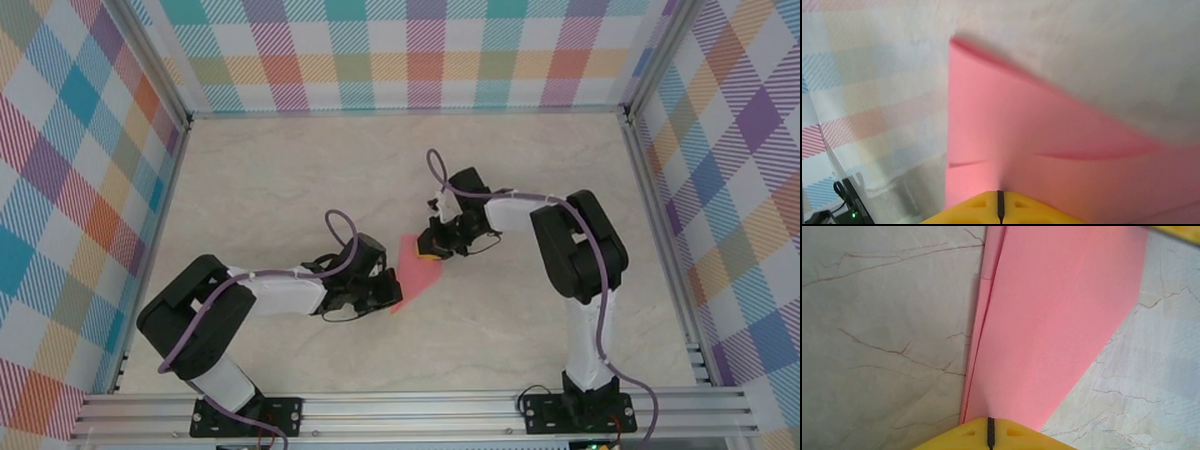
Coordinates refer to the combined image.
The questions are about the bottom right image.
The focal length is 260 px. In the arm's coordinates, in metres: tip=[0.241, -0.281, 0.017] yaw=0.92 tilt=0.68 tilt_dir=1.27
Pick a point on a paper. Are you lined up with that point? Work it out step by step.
Paper: pixel (1060, 307)
Going straight down, the gripper lands at: (986, 429)
Error right in the image ≈ 0.036 m
Error up in the image ≈ 0.042 m
Image right, in the arm's axes = (cos(yaw), sin(yaw)) = (cos(0.92), sin(0.92)) = (0.606, 0.796)
Image up, in the arm's axes = (-sin(yaw), cos(yaw)) = (-0.796, 0.606)
Move = error right * image right + error up * image up = 0.036 * (0.606, 0.796) + 0.042 * (-0.796, 0.606) = (-0.012, 0.054) m
Target = tip + move = (0.241, -0.281) + (-0.012, 0.054) = (0.229, -0.227) m
Distance to move = sqrt((-0.012)^2 + 0.054^2) = 0.055 m
Lined up (within 0.02 m)? 0.055 >= 0.02, so no
